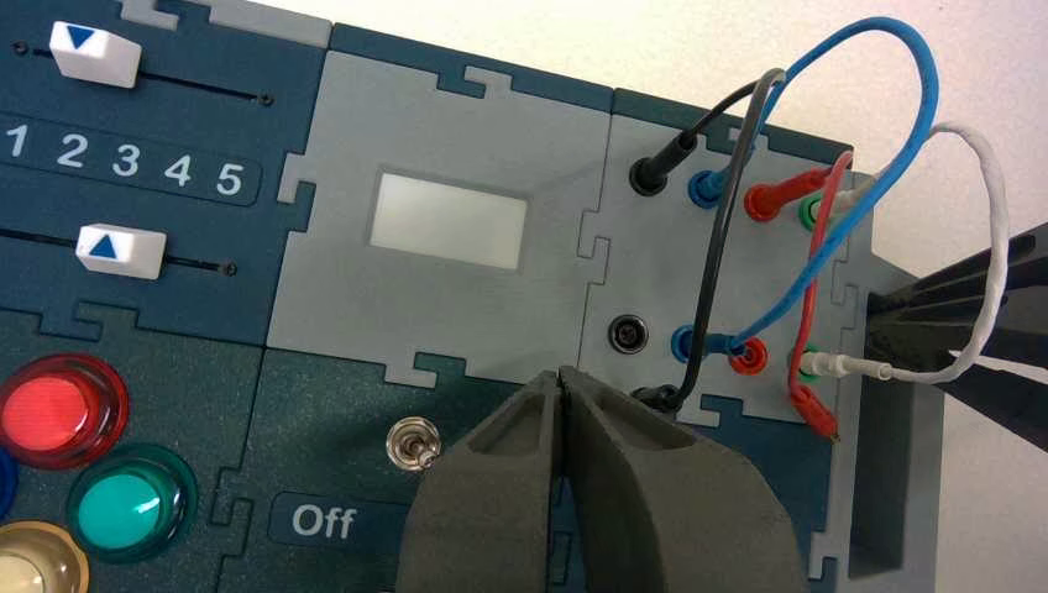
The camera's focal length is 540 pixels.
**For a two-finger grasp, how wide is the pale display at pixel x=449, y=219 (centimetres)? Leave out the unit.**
2.4

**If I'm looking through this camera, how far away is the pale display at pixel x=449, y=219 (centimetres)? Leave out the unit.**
17.4

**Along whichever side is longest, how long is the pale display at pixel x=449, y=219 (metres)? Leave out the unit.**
0.048

